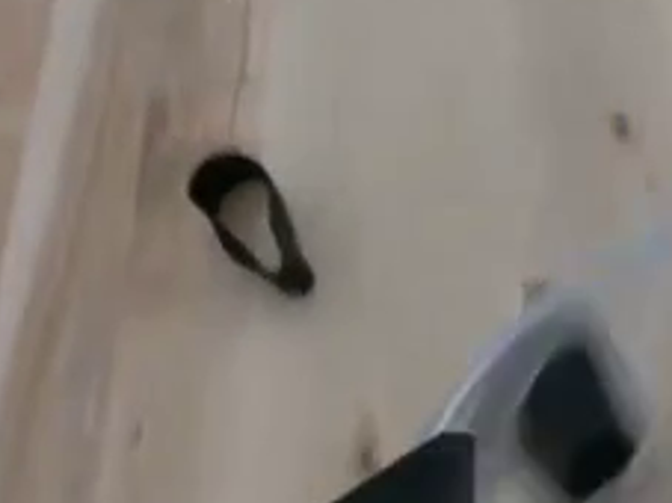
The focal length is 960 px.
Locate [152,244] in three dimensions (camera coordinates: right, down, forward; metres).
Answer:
(-0.060, -0.002, 0.352)

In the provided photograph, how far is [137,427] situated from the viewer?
31.9 cm

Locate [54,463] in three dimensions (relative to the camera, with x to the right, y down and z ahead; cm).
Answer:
(-8.4, 6.6, 32.1)

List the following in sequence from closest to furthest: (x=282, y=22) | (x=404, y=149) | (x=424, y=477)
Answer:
(x=424, y=477) < (x=404, y=149) < (x=282, y=22)

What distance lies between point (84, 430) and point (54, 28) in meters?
0.17

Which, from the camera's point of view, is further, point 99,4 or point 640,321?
point 99,4

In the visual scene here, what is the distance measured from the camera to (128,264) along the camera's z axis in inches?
13.77

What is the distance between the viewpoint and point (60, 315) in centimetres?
34.7

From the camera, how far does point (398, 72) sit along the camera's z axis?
1.190ft

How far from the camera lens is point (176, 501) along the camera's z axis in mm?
304

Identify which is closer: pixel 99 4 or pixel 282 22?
pixel 282 22

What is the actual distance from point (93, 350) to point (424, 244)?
11.3 centimetres

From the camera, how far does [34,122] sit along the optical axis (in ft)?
1.28

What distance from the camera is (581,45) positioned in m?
0.35

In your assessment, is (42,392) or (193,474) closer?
(193,474)

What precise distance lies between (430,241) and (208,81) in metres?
0.11

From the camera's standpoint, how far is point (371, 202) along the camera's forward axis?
0.34 m

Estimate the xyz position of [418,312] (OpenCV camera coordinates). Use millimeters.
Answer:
(27, 20, 313)

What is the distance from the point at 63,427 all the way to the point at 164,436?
0.108 feet

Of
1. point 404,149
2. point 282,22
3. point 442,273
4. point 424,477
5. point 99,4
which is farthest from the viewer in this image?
point 99,4

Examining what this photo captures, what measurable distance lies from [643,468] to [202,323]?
0.494 feet

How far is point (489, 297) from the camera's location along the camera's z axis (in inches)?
12.17

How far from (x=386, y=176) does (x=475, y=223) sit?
38 millimetres
